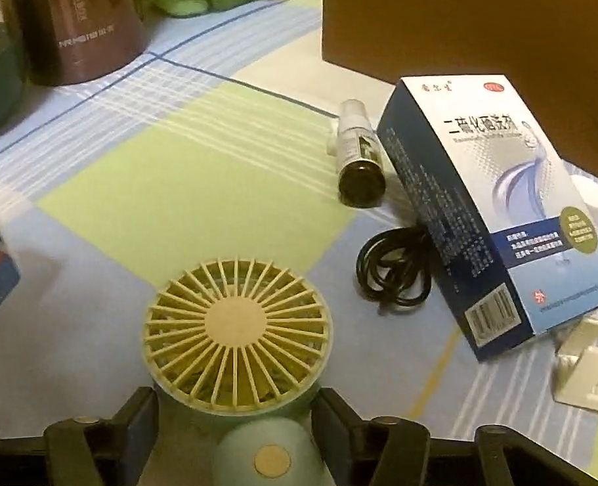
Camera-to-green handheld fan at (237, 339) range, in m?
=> ~0.134 m
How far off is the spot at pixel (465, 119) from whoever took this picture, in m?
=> ~0.196 m
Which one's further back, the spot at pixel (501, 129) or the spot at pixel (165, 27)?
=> the spot at pixel (165, 27)
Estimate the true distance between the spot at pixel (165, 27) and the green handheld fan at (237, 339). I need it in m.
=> ~0.381 m
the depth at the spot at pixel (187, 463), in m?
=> ~0.153 m
